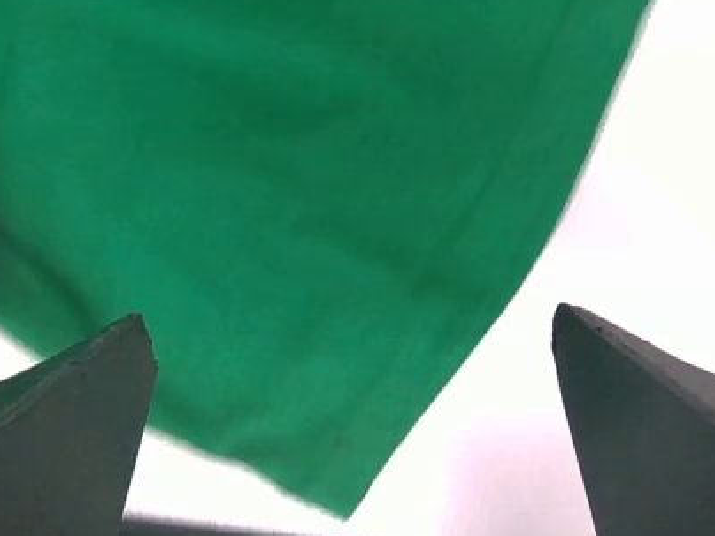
Q1. Check whether the distance from the camera to the point at (x=209, y=209) exceeds 20 inches.
A1. no

Q2. which is nearer, the point at (x=236, y=508) or the point at (x=243, y=99)
A2. the point at (x=243, y=99)

Q3. How far into the scene is the point at (x=354, y=186), counting from the camera? Report lengths in inches.
A3. 9.4 inches

